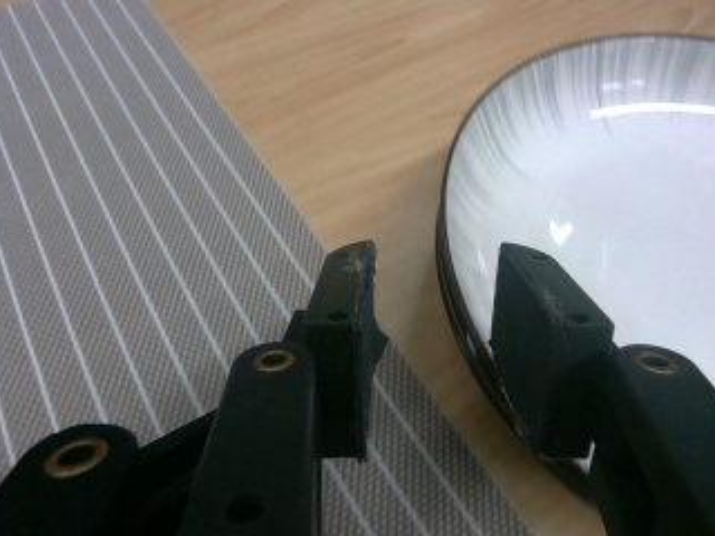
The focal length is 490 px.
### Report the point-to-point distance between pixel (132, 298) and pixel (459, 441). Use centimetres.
12.1 centimetres

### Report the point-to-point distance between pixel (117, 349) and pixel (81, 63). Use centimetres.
16.2 centimetres

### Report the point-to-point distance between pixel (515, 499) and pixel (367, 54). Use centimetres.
21.4 centimetres

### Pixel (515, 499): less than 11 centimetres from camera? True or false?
False

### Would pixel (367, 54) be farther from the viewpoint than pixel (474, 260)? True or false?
True

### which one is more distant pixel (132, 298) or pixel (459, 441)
Pixel (132, 298)

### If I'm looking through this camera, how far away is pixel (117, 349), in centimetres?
16.5 centimetres

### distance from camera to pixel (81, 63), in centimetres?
24.7 centimetres

